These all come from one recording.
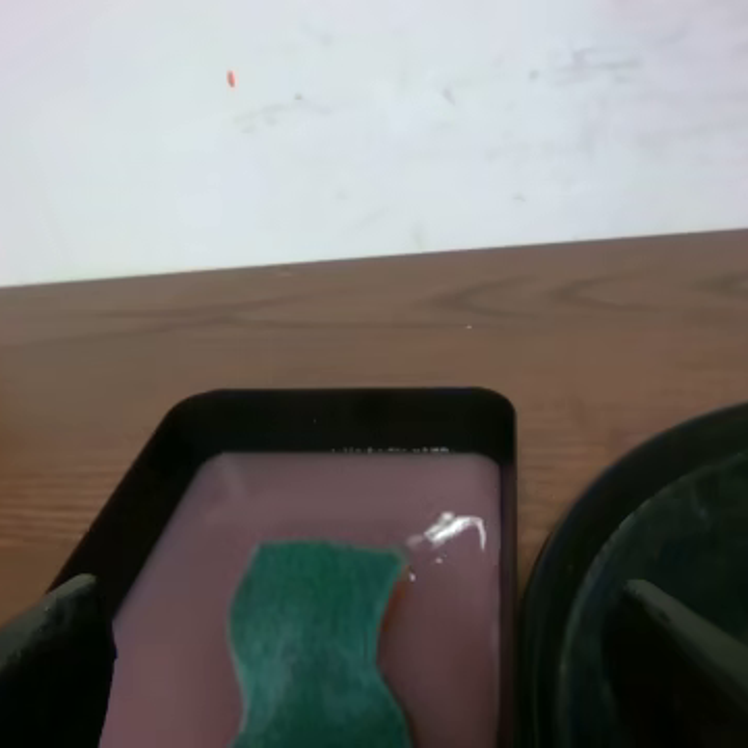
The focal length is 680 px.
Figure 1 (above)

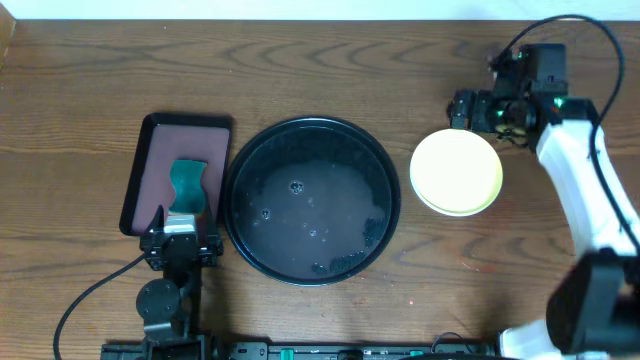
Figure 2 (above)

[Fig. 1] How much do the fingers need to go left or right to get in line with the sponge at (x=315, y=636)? left by 0.6 in
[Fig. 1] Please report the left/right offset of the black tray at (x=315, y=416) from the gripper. left by 1.0 in
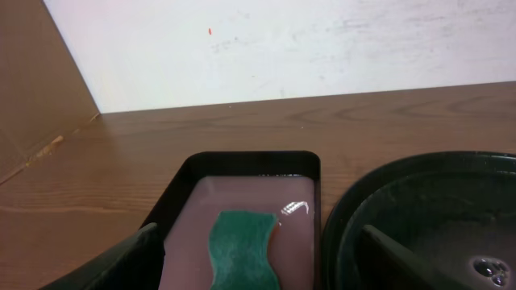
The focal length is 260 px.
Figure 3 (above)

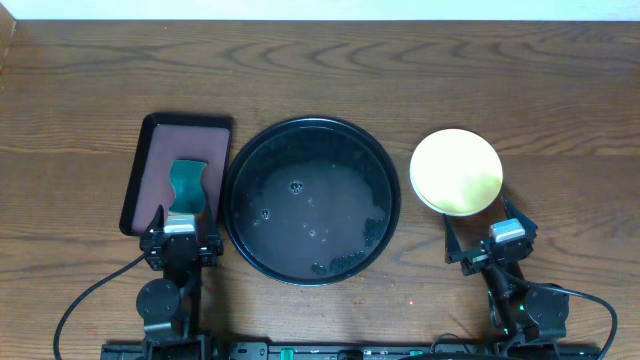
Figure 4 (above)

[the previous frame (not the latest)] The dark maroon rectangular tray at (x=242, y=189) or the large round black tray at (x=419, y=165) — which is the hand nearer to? the dark maroon rectangular tray
